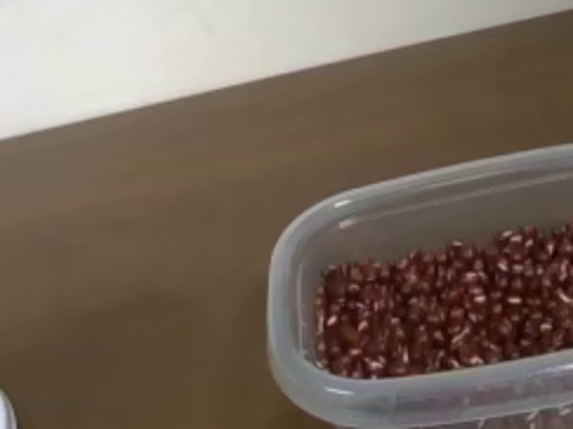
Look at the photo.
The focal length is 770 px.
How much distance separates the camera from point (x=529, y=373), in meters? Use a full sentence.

Along the camera's viewing axis, point (x=529, y=373) is 0.219 meters out.

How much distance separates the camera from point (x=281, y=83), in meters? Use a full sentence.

Along the camera's viewing axis, point (x=281, y=83) is 0.615 meters out.

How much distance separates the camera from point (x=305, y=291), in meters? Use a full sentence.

Along the camera's viewing axis, point (x=305, y=291) is 0.296 meters out.

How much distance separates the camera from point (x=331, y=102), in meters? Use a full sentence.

Along the camera's viewing axis, point (x=331, y=102) is 0.565 meters out.

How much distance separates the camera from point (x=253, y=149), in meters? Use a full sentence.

Along the camera's viewing axis, point (x=253, y=149) is 0.535 meters out.

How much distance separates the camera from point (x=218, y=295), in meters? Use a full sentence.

Along the camera's viewing axis, point (x=218, y=295) is 0.411 meters out.

